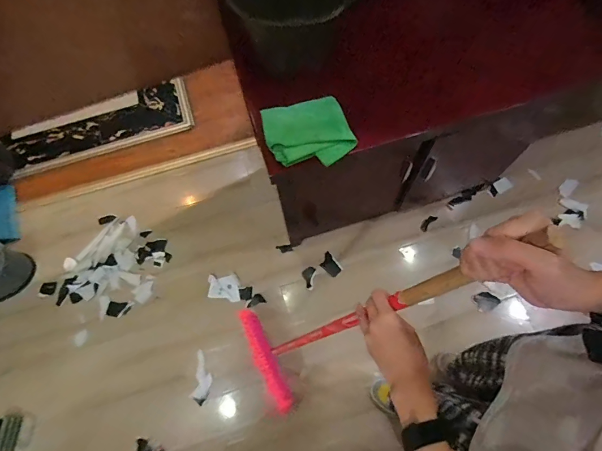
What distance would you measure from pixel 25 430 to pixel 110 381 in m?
0.28

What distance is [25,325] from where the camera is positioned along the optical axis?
1238 millimetres

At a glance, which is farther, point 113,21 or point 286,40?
point 113,21

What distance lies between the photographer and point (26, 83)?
55.29 inches

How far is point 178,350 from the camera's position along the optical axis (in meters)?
1.23

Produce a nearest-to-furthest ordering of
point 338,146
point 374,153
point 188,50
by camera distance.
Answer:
point 338,146
point 374,153
point 188,50

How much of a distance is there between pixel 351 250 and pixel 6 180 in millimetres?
1391

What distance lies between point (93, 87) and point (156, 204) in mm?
607

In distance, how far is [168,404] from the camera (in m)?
1.17

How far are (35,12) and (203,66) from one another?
1.959 ft

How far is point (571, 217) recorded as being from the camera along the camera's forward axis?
1.28m

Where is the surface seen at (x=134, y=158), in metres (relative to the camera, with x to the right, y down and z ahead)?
(-0.734, -0.295, 1.571)

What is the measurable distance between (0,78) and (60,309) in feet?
2.99

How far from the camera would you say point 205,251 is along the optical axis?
134.3cm

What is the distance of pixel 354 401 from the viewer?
3.905 feet

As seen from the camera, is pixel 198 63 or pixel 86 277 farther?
pixel 198 63

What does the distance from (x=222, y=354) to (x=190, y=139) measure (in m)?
0.92

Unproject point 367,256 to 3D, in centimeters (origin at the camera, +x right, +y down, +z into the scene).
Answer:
(24.9, 11.6, 133.8)

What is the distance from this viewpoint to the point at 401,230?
4.373 ft

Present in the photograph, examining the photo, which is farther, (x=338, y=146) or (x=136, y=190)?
(x=136, y=190)

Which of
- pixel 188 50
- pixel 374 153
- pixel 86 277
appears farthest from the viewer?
pixel 188 50

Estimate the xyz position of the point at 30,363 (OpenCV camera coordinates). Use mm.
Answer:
(-917, 467, 1210)

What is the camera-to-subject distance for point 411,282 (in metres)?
1.34
